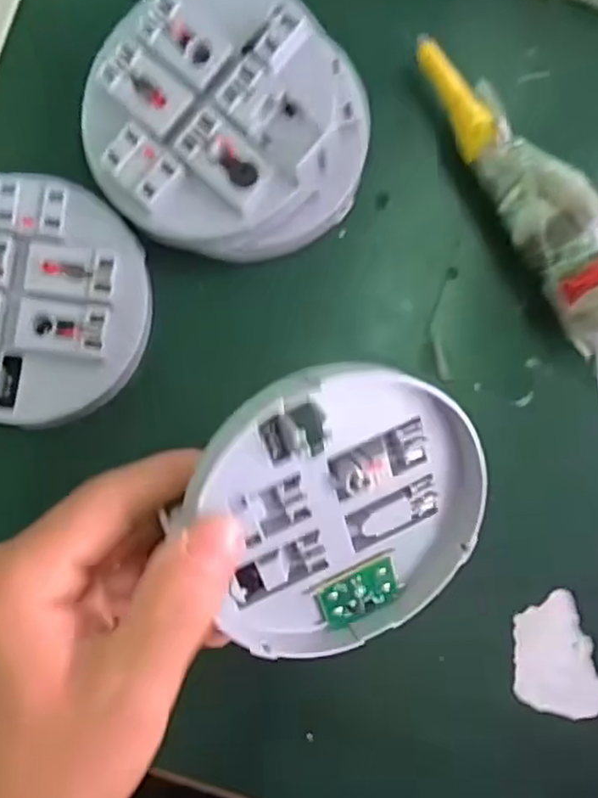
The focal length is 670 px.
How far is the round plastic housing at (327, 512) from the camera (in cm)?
22.8
